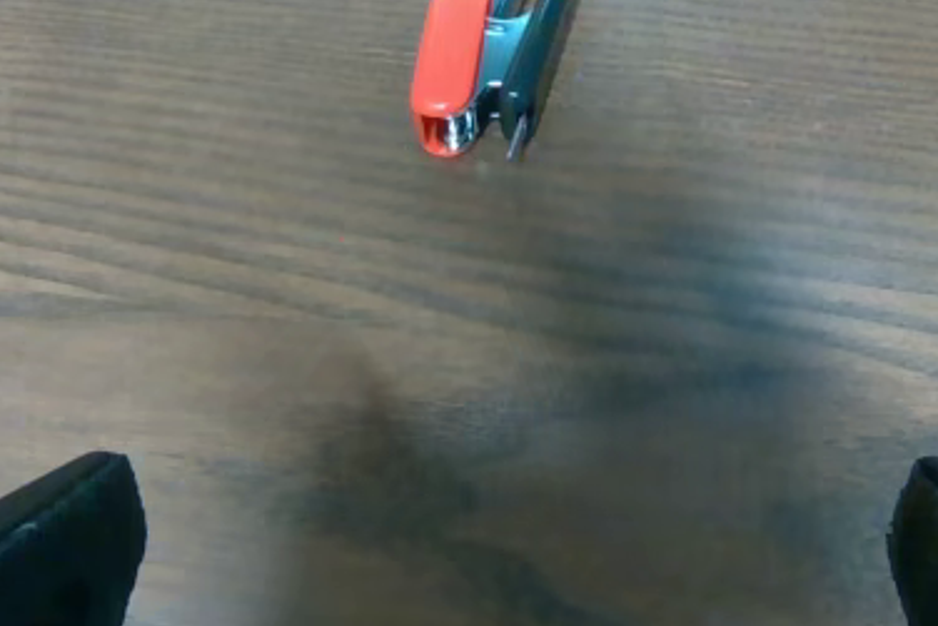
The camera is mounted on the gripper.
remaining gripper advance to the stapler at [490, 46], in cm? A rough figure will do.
13
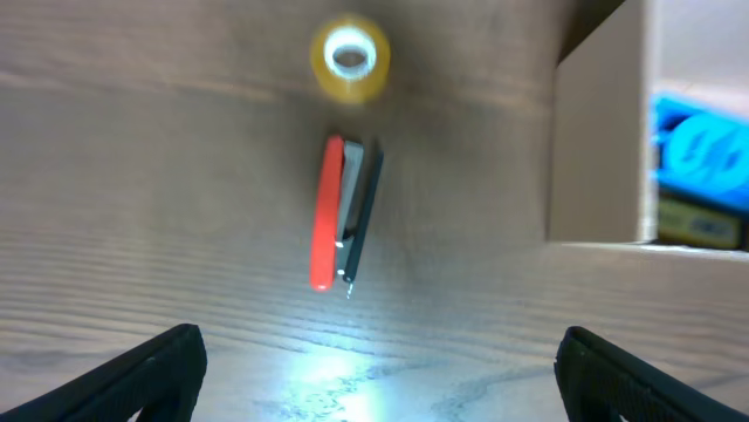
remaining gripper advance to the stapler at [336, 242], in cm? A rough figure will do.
14
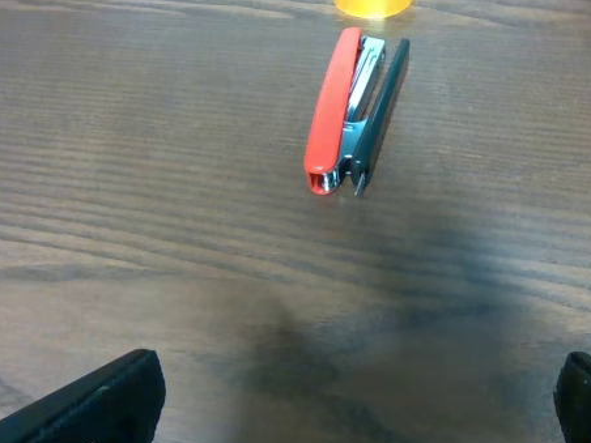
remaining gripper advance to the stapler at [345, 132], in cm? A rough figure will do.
13
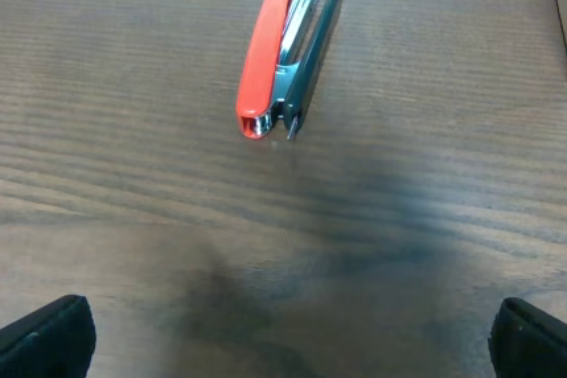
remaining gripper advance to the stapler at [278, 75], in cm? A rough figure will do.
13
